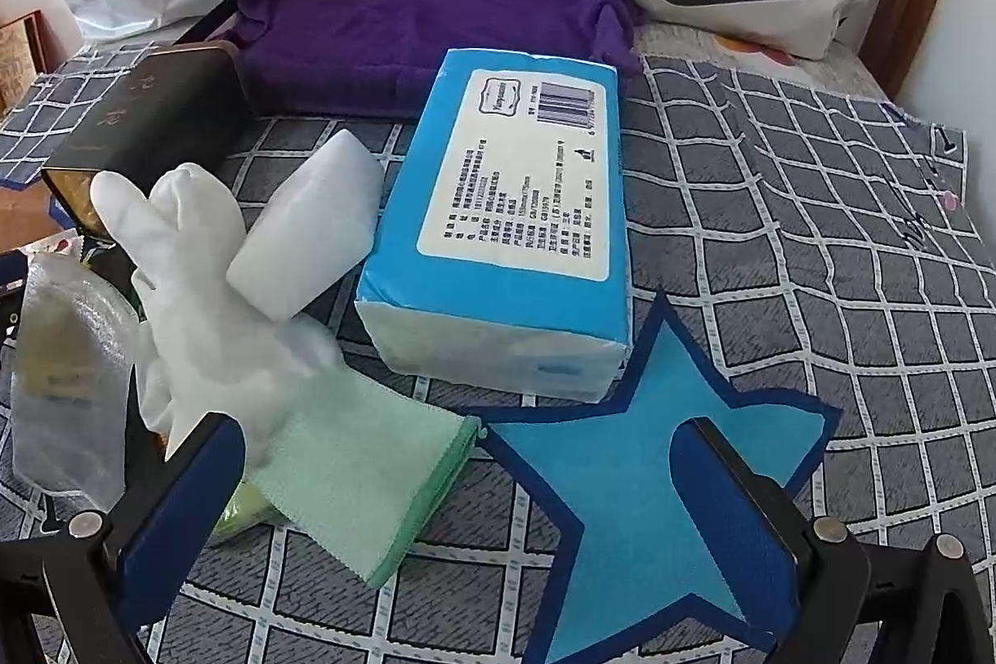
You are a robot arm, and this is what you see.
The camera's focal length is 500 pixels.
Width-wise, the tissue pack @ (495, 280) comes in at 9 centimeters.
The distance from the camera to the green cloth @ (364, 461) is 16 centimeters.
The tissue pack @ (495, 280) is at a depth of 16 centimeters.
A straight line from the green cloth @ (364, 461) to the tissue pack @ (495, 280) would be 7 centimeters long.
